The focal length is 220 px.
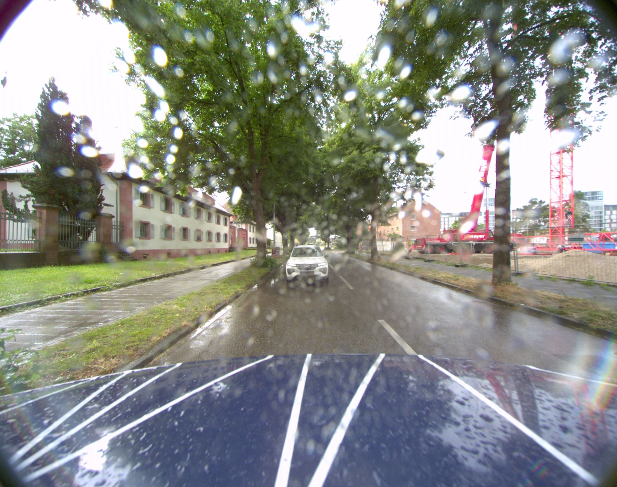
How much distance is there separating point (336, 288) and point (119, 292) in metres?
7.25

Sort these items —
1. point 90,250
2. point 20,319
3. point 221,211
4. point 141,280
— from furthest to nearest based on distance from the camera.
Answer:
point 221,211 > point 90,250 > point 141,280 > point 20,319

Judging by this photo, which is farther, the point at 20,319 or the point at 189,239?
the point at 189,239

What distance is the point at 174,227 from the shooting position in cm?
2404

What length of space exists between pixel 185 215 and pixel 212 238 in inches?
288

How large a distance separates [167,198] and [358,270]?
21596 mm

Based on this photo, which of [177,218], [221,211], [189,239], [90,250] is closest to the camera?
[90,250]

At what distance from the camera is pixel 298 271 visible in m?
7.58

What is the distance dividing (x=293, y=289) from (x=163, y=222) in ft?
68.8

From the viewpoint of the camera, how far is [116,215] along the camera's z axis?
58.2 ft

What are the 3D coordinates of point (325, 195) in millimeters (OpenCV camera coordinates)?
(2475, -7985, 34451)

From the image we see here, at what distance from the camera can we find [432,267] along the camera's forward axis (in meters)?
13.6

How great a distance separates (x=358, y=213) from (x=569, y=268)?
19400 mm

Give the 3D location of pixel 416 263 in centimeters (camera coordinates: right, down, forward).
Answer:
(804, 130, 1629)

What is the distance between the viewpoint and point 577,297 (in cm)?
598

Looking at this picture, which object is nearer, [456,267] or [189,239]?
[456,267]

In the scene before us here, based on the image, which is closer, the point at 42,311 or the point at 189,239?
the point at 42,311

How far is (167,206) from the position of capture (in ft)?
76.9

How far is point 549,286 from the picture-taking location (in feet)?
24.7

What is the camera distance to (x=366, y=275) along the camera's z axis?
37.0 feet

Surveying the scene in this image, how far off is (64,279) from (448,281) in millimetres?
14359

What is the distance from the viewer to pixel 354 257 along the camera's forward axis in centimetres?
2475

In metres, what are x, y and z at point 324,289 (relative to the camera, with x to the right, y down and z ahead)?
(0.54, 1.57, 7.74)
